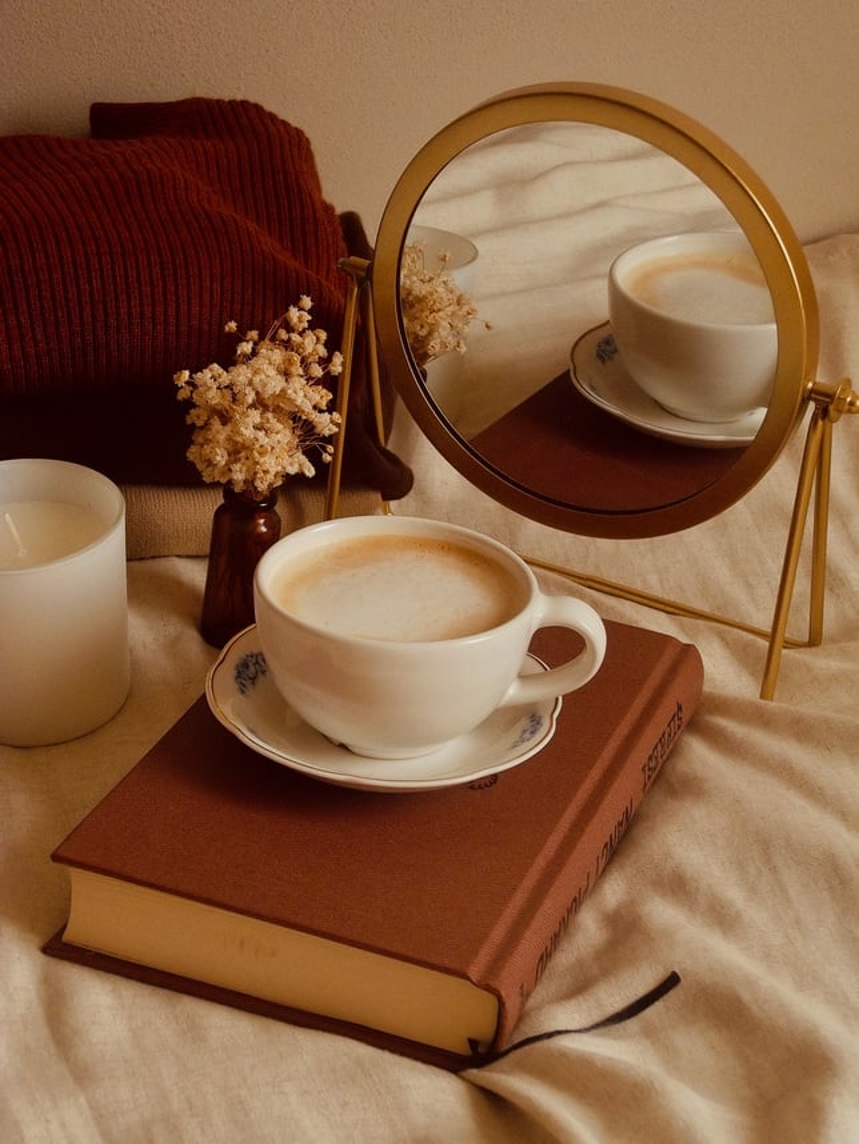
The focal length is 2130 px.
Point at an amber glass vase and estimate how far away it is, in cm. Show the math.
Location: (236, 562)
Edges: (215, 646), (254, 494)
Span in pixels = √((254 - 215)² + (646 - 494)²) = 157 px
True span ≈ 7.0 cm
Distance = focal length × true span / span in pixels = 2130 × 7.0 / 157 = 95.0 cm
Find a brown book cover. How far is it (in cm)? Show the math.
Location: (371, 868)
Edges: (46, 948), (654, 778)
Span in pixels = √((654 - 46)² + (948 - 778)²) = 631 px
True span ≈ 23.1 cm
Distance = focal length × true span / span in pixels = 2130 × 23.1 / 631 = 78.0 cm
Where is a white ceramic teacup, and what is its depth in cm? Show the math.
Location: (407, 631)
Edges: (258, 615), (604, 650)
Span in pixels = √((604 - 258)² + (650 - 615)²) = 348 px
True span ≈ 13.1 cm
Distance = focal length × true span / span in pixels = 2130 × 13.1 / 348 = 80.2 cm
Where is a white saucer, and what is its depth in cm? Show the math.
Location: (344, 768)
Edges: (211, 707), (528, 758)
Span in pixels = √((528 - 211)² + (758 - 707)²) = 321 px
True span ≈ 12.4 cm
Distance = focal length × true span / span in pixels = 2130 × 12.4 / 321 = 82.3 cm
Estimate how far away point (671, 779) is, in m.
0.874
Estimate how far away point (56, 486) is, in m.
0.909
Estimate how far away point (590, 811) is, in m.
0.817
